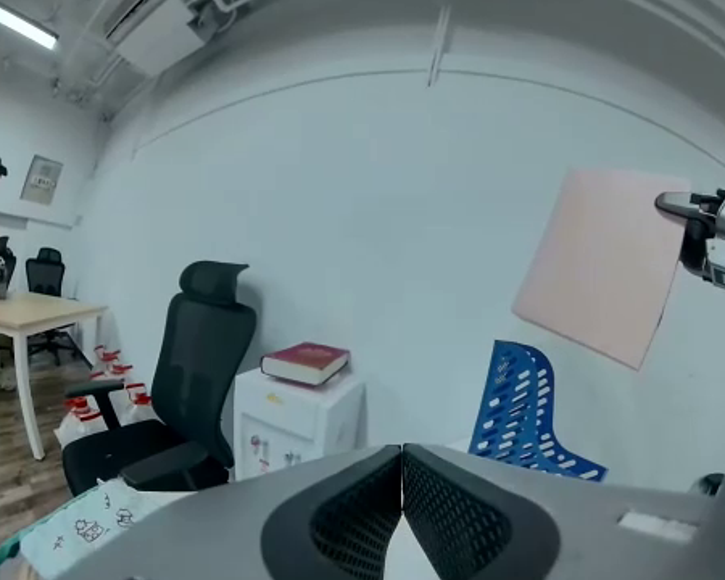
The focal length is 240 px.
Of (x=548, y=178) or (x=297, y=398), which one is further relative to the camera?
(x=548, y=178)

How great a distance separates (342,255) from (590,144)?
1.060m

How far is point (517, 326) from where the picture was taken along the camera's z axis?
0.667 metres

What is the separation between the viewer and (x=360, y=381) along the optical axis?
0.799 m

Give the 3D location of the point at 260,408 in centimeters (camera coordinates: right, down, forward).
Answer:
(-28.6, 31.1, 60.3)

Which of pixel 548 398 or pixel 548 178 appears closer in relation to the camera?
pixel 548 398

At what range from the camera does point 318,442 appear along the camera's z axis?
54.7cm

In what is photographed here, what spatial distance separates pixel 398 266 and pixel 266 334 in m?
0.598

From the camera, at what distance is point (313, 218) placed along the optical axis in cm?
96.4

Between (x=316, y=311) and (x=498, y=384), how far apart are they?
2.216 ft

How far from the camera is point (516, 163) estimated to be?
728 millimetres

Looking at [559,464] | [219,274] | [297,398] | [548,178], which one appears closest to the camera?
[559,464]

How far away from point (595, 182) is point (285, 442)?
2.926 ft

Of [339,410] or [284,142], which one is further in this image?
[284,142]

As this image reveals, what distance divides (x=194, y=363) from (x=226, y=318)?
0.222 m

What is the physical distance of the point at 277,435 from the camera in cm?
58.3

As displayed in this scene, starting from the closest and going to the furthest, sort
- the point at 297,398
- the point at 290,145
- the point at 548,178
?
1. the point at 297,398
2. the point at 548,178
3. the point at 290,145

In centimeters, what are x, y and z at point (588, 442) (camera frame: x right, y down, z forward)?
(76.5, 51.2, 51.5)

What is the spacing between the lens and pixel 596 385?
54.2 cm

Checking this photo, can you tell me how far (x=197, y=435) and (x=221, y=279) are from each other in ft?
1.914

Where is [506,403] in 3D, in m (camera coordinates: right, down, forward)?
(0.271, 0.215, 0.380)

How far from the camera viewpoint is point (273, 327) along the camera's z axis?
971 millimetres

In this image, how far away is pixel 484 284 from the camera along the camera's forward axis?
722 millimetres
